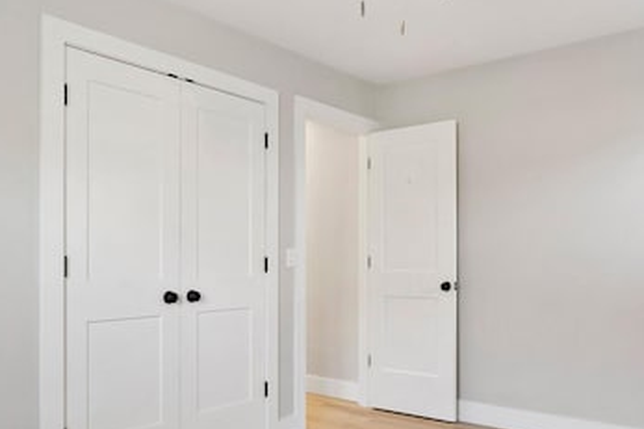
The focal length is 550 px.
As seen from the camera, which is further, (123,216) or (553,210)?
(553,210)

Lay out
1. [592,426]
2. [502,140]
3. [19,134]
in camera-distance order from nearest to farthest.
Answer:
[19,134], [592,426], [502,140]

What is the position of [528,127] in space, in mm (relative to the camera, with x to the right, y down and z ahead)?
(1409, -587, 3672)

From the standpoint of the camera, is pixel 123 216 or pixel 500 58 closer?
pixel 123 216

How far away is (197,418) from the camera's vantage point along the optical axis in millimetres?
3117

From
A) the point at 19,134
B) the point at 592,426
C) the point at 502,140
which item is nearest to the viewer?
the point at 19,134

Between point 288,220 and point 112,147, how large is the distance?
121 centimetres

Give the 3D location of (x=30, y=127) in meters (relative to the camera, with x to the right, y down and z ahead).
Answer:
(-1.24, -0.36, 2.63)

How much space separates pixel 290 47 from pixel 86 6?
1.27 meters

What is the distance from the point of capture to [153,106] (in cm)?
307

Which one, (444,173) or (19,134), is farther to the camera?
(444,173)

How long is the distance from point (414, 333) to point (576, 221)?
4.65ft

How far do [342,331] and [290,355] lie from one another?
3.50 ft

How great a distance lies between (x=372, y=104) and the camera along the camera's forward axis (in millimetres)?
4524

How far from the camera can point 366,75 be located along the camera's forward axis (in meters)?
4.31

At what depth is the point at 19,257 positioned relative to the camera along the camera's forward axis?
8.34 ft

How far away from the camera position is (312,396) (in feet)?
15.5

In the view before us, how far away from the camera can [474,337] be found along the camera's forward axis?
3807 millimetres

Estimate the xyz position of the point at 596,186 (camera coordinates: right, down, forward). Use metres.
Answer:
(1.74, -0.18, 3.32)

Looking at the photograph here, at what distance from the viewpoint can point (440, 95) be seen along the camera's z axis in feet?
13.7

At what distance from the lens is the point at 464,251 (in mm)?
3918

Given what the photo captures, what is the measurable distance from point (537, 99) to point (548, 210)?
0.75 m

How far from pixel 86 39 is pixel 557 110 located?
8.93ft
